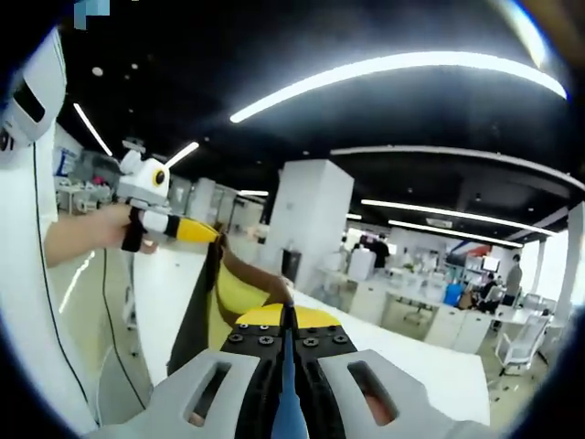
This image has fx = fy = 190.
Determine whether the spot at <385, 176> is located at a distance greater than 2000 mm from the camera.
yes
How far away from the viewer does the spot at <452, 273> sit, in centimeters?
446.5 cm
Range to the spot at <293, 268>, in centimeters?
299.6 cm
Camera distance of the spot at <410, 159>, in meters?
2.613 m
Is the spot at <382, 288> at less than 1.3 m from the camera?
no
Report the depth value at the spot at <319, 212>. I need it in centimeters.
327.1 cm
